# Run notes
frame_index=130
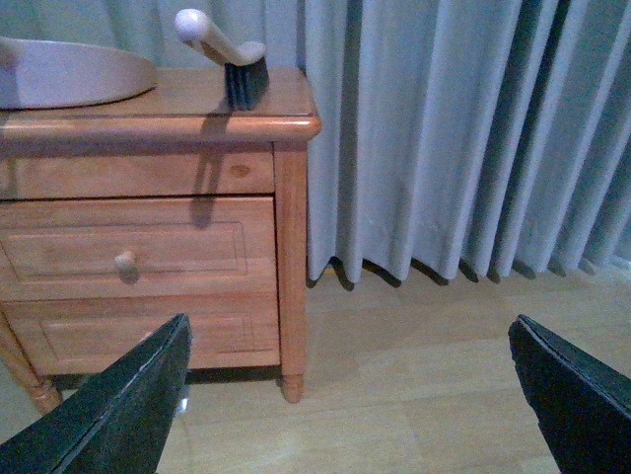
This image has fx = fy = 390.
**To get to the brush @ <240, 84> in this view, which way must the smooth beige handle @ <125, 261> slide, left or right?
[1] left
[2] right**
[2] right

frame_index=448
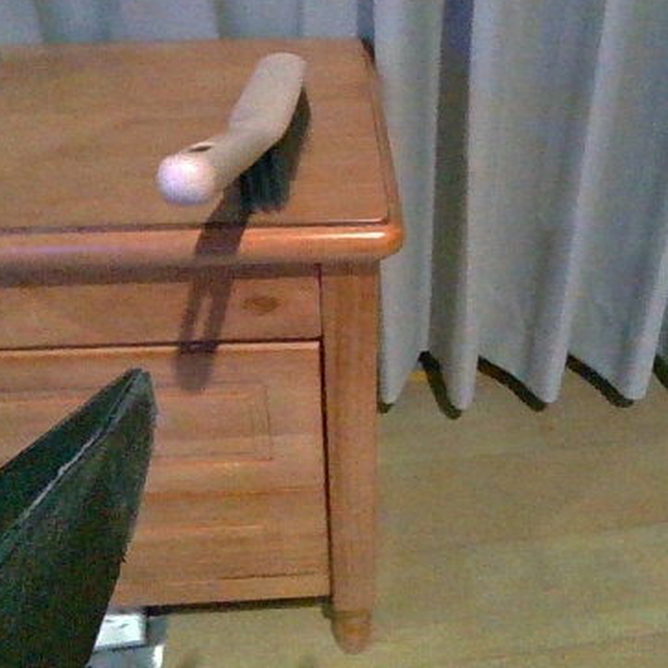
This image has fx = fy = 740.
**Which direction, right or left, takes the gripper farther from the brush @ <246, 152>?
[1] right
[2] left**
[1] right

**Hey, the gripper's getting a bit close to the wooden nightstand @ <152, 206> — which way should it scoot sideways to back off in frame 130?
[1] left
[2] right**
[2] right

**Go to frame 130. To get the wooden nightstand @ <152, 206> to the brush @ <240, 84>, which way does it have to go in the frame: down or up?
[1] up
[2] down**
[1] up

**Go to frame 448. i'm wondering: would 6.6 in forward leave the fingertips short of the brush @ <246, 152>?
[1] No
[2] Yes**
[2] Yes

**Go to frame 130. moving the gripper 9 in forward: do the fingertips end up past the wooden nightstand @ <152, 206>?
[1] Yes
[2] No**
[2] No

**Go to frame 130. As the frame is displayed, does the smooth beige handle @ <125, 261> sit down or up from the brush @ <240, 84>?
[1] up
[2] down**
[2] down

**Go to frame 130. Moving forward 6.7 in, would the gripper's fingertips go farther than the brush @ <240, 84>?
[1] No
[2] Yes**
[1] No

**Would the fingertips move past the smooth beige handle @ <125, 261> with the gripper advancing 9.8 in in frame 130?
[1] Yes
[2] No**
[2] No

